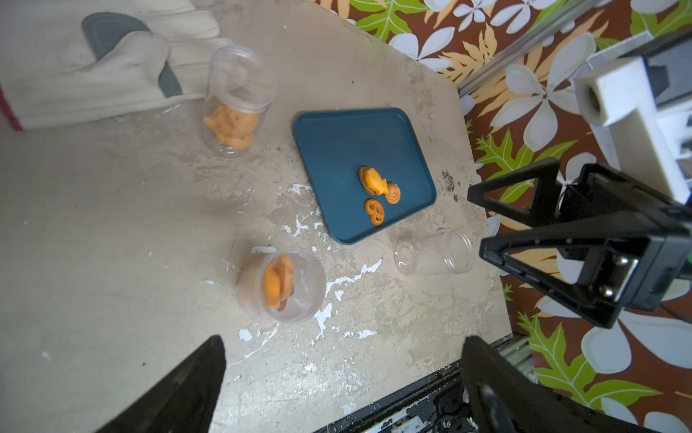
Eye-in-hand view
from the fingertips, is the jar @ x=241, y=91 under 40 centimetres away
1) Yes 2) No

1

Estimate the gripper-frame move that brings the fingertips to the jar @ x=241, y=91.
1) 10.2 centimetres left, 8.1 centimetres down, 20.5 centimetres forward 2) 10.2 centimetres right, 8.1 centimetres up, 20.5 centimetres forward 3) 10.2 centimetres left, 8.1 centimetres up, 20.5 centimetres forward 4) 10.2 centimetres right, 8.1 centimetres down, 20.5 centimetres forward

3

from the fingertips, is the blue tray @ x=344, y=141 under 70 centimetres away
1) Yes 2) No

1

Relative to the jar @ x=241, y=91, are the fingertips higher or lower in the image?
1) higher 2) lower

2

